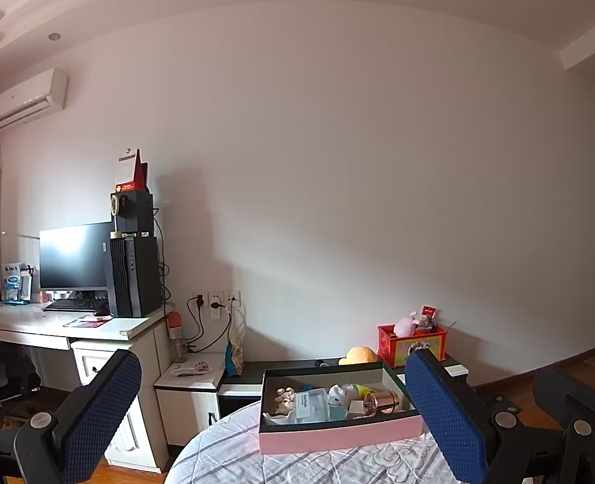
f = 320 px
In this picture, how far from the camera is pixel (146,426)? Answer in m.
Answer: 1.08 m.
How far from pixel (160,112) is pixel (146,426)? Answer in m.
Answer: 1.63 m.
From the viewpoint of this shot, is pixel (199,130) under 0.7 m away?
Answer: No.
